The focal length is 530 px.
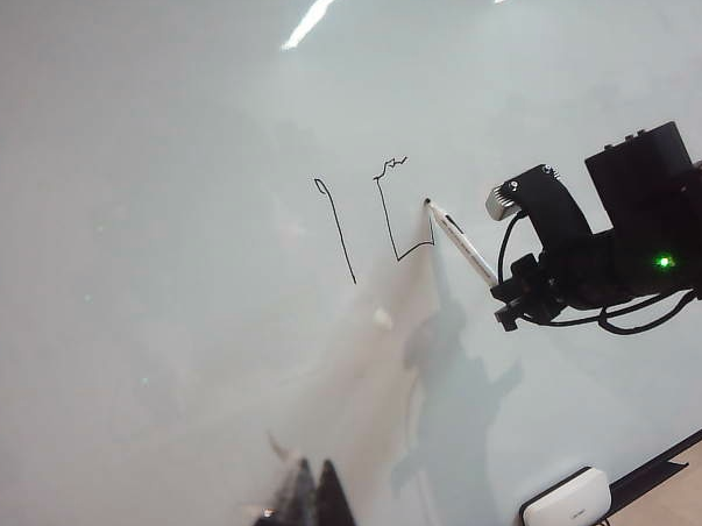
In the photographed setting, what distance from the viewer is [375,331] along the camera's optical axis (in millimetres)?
572

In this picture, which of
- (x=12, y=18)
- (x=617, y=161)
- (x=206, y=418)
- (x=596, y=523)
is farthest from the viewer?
(x=596, y=523)

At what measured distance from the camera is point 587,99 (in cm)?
64.1

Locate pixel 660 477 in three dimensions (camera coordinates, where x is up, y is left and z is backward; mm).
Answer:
(-301, -433, -729)

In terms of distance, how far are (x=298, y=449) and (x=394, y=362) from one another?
0.137 metres

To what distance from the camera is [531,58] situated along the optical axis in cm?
60.6

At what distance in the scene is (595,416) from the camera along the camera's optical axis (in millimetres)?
702

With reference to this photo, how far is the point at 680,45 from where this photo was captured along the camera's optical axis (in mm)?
685

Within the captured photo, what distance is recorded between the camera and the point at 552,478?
2.248ft

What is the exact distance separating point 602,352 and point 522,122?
32.3 centimetres

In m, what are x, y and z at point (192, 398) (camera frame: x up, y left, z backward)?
(-0.131, 0.152, -0.512)

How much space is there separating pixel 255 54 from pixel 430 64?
185 millimetres

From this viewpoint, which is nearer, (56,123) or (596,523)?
(56,123)

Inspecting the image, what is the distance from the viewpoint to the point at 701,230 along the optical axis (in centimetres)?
33.0

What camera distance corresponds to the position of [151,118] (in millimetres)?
473

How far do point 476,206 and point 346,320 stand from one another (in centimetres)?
19.9

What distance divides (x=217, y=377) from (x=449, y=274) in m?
0.274

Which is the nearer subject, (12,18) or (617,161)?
(617,161)

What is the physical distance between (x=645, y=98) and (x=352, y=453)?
0.571m

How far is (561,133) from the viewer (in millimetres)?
633

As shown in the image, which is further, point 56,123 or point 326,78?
point 326,78

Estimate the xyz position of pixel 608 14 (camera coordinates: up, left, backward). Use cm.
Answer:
(30.1, -31.2, -63.8)

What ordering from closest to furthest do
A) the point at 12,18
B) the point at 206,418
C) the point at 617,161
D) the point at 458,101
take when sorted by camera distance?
the point at 617,161 < the point at 12,18 < the point at 206,418 < the point at 458,101
